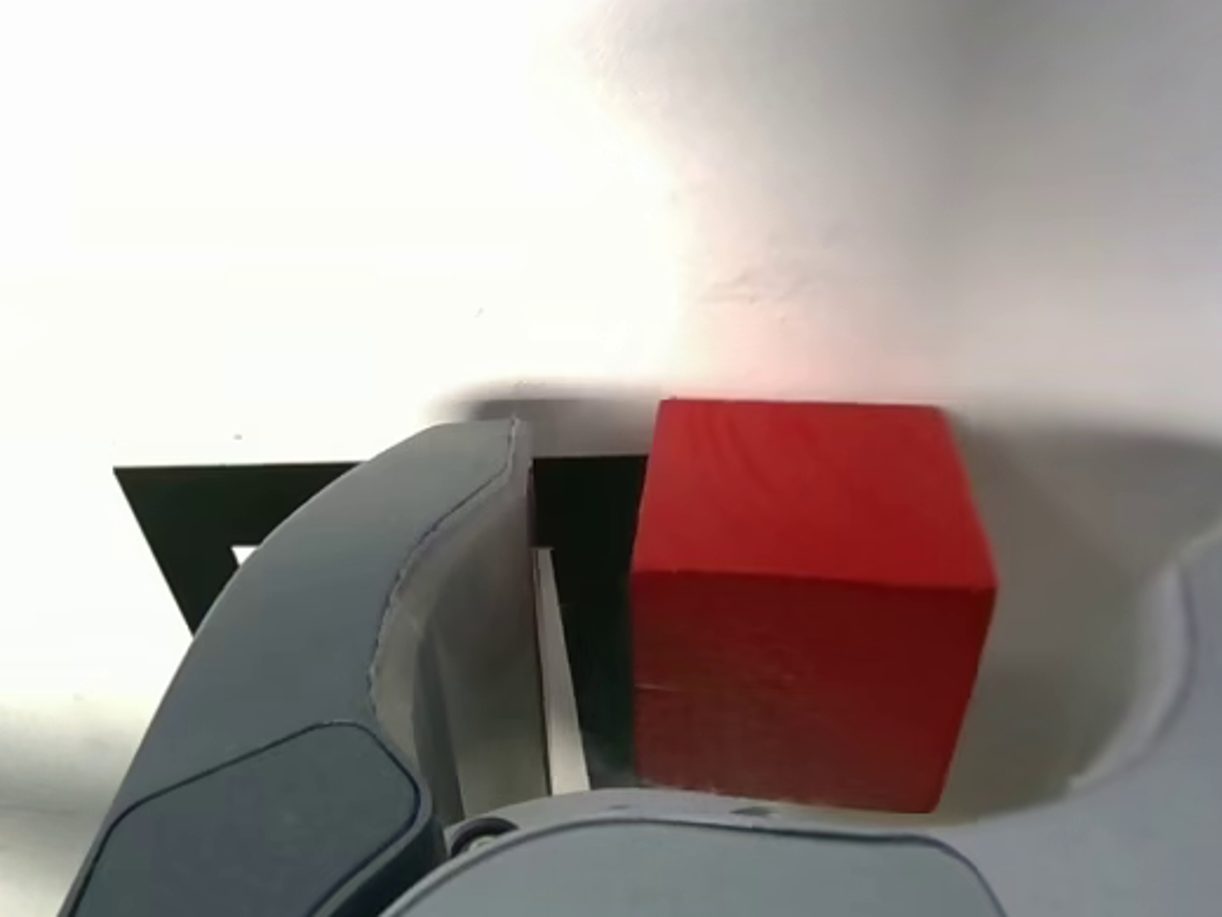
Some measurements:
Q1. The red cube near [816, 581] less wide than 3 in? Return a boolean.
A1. True

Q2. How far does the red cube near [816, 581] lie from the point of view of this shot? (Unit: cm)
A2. 10.1

